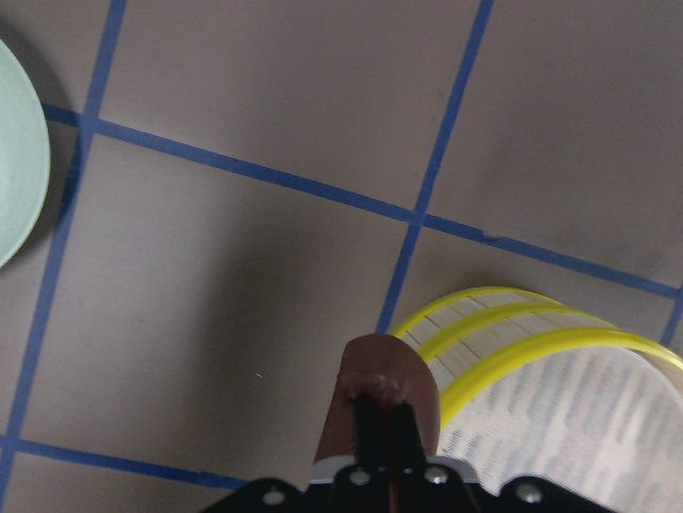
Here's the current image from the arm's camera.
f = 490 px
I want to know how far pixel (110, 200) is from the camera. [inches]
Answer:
14 in
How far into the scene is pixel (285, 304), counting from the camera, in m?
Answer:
0.37 m
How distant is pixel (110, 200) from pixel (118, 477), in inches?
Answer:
8 in
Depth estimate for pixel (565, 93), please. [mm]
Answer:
383 mm
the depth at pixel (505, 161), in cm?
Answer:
38 cm
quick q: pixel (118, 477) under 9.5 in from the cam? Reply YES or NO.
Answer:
NO
